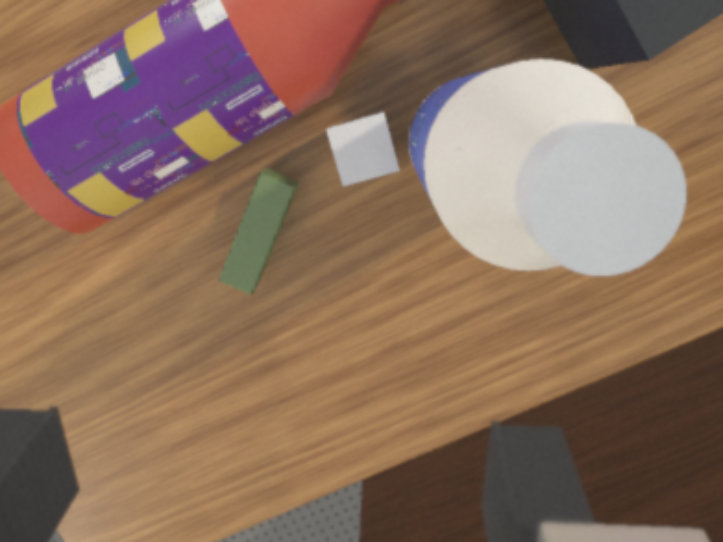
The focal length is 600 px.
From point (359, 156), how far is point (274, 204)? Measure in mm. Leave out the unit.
48

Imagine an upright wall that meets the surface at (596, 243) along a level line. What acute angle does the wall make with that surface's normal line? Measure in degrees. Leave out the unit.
0

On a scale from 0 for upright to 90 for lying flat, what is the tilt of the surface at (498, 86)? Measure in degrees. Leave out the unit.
25

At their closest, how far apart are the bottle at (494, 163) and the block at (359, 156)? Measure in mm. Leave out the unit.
7

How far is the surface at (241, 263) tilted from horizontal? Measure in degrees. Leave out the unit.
0

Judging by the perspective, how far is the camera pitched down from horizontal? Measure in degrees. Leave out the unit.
74

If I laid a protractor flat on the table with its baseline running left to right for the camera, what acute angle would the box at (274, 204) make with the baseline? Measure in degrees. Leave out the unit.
67

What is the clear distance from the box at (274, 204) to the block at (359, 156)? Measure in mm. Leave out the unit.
23

